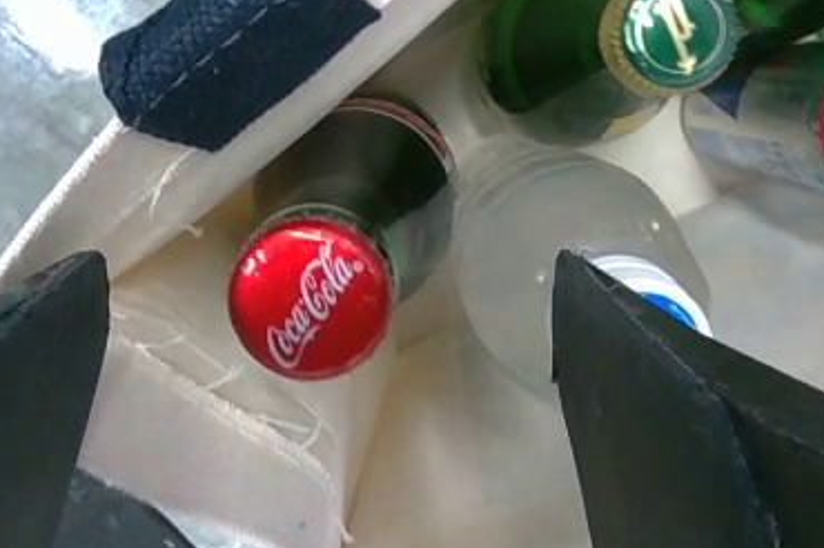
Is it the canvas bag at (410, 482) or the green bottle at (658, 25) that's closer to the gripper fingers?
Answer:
the green bottle
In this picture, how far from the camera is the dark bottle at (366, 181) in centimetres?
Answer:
19.8 centimeters
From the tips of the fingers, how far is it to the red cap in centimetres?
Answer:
0.9 centimeters
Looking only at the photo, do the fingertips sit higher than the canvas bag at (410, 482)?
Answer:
yes
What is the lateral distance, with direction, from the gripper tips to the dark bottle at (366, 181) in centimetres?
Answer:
0.7 centimeters to the right
